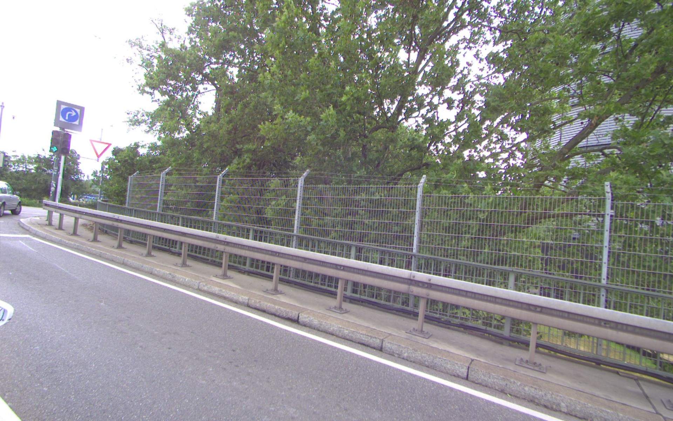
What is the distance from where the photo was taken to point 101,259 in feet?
25.9

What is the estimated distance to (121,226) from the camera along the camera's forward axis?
28.4ft

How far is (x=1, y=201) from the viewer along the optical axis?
45.4ft

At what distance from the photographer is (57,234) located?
33.3ft

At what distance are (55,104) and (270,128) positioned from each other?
434 inches

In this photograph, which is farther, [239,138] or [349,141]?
[239,138]

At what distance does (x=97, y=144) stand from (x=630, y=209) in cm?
1768

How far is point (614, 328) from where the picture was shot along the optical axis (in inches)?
143

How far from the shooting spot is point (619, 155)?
716cm

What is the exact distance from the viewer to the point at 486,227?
5794mm

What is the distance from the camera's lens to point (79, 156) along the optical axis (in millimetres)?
44389

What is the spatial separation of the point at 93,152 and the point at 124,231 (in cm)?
793

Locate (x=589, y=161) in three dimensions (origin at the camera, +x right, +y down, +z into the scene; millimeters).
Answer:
(9856, -2208, 13553)

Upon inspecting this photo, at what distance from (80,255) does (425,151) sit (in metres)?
8.19

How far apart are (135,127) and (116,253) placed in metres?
15.2

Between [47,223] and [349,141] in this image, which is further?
[47,223]

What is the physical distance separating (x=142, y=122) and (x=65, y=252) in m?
15.1

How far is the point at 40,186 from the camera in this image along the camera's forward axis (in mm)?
40520

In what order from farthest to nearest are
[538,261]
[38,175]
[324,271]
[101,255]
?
[38,175] > [101,255] > [538,261] > [324,271]

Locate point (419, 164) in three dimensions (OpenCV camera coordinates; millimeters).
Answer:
(2049, -1353, 8756)

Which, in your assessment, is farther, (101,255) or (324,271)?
(101,255)

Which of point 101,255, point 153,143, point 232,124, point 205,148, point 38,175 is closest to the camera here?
point 101,255

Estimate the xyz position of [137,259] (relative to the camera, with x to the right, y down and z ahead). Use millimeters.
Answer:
(-4386, 837, 7573)
